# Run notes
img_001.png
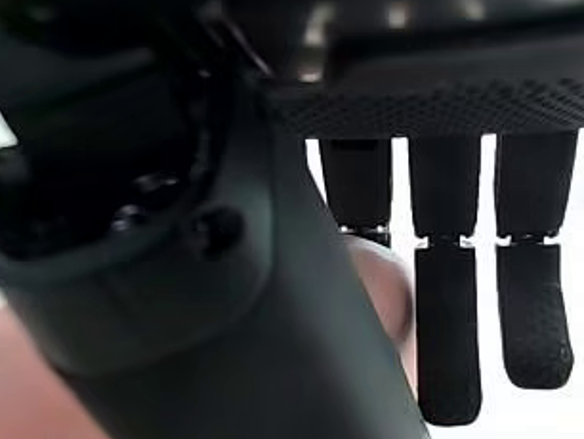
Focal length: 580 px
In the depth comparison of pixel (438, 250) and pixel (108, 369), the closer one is pixel (108, 369).
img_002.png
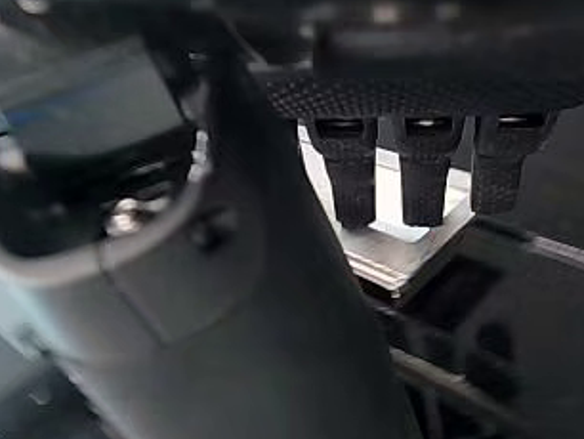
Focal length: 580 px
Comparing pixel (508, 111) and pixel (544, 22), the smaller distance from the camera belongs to pixel (544, 22).
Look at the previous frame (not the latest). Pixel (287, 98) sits six centimetres from the camera.
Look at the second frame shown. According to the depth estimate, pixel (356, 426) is eight centimetres from the camera.
